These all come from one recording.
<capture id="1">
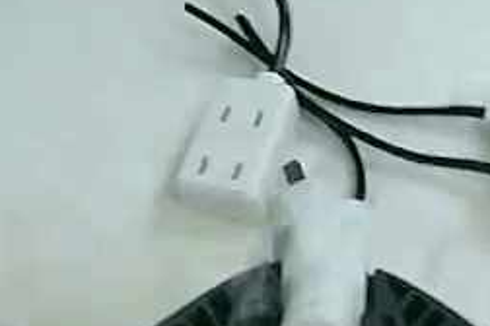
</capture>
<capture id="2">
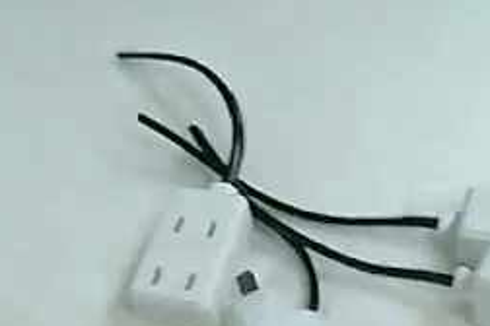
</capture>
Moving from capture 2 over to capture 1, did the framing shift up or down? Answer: down
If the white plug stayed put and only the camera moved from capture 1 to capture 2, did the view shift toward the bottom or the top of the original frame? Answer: the top
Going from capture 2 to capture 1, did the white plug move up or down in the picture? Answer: up
